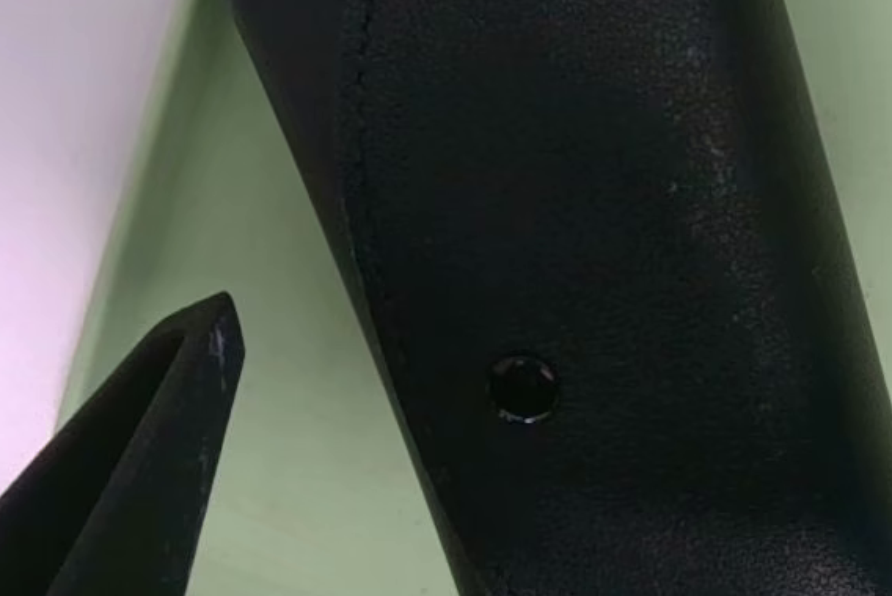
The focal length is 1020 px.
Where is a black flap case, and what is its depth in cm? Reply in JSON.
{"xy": [599, 316], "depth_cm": 13.0}
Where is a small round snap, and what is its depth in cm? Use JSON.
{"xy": [522, 387], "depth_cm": 13.3}
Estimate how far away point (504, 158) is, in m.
0.127
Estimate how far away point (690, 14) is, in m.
0.122
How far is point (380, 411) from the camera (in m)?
0.175
